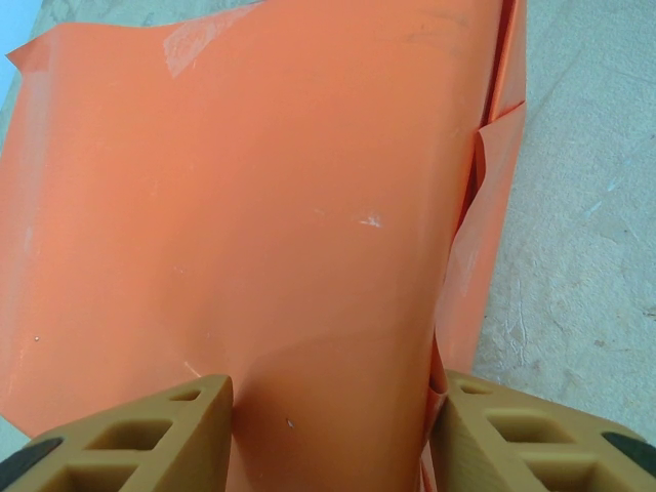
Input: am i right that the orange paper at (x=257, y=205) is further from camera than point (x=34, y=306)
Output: no
